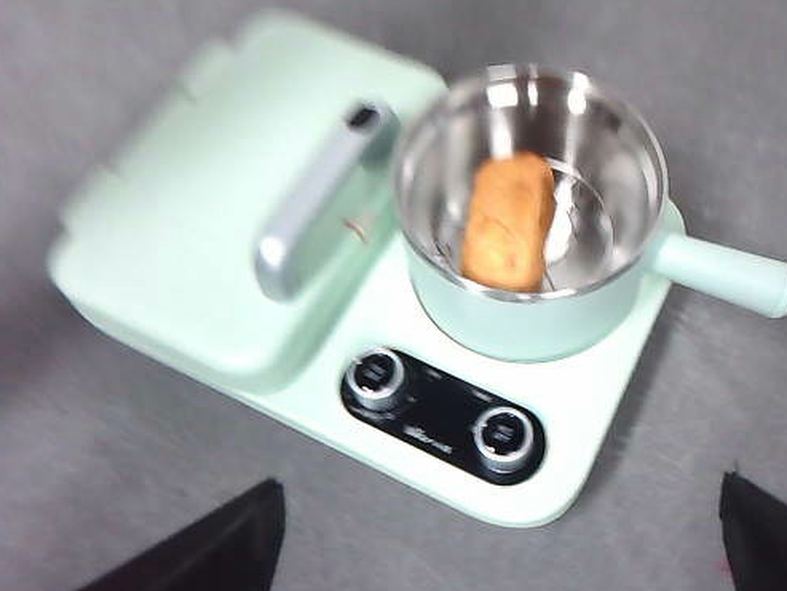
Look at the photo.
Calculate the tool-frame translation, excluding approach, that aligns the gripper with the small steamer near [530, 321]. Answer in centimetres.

To center the small steamer near [530, 321] on the tool axis, the gripper moves 1.5 cm to the right and 6.8 cm down.

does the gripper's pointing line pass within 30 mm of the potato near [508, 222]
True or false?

True

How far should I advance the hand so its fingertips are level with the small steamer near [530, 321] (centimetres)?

26.8 cm.

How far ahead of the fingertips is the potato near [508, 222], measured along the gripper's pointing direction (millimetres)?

About 285 mm.

